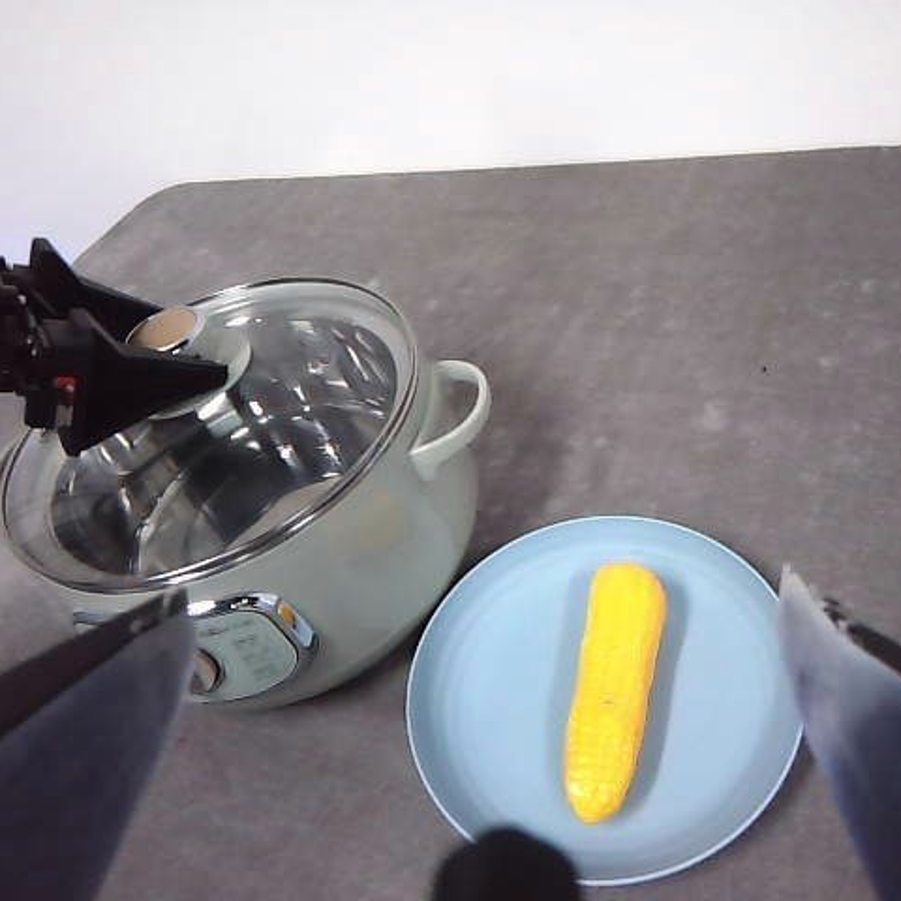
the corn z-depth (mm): 402
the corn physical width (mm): 36
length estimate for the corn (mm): 128
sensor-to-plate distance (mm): 450
